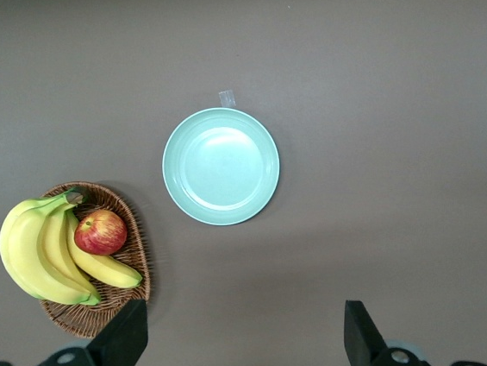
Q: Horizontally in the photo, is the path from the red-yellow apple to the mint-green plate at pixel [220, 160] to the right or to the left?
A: Right.
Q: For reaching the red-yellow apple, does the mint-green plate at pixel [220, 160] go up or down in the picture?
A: Down.
